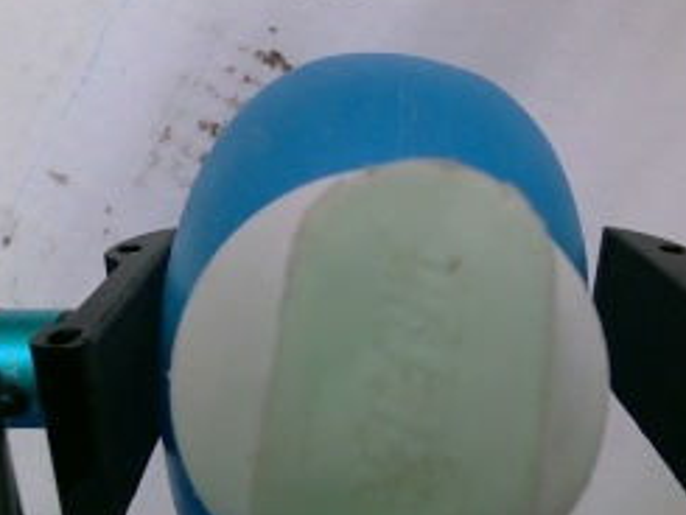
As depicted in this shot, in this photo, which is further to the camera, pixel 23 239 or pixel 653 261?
pixel 23 239

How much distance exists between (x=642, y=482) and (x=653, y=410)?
166mm

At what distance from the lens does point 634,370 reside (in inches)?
4.08

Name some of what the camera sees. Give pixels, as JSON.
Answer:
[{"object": "bottle", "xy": [382, 382]}]

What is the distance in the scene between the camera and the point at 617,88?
23.5cm

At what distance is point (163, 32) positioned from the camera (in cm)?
23.5

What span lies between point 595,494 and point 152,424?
200 millimetres

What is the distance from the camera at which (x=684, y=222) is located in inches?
9.24

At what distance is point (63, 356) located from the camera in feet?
0.241

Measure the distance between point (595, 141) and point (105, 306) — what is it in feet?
0.678

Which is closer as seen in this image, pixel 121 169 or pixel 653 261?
pixel 653 261

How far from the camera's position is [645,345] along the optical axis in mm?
99

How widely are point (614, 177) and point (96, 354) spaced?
0.701 feet

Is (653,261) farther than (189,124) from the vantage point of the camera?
No

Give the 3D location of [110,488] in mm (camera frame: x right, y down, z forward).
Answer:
(-31, 30, 79)

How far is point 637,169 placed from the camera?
0.770ft

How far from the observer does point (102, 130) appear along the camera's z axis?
23.4 centimetres

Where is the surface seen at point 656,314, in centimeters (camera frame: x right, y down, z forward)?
(4.9, 0.9, 9.5)
